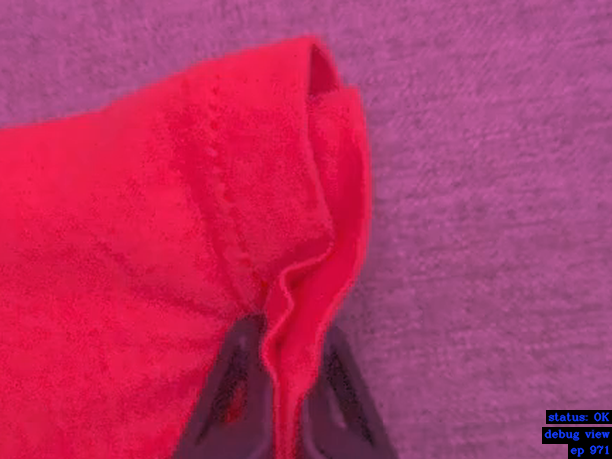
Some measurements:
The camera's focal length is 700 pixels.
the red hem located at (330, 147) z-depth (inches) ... 3.7
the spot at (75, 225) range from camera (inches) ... 3.8
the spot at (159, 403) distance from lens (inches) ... 3.7
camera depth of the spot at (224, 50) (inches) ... 4.2
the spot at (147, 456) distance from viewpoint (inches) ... 3.7
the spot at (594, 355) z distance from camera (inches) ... 3.7
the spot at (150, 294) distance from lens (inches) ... 3.8
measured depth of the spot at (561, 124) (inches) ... 4.0
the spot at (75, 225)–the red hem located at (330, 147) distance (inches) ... 1.5
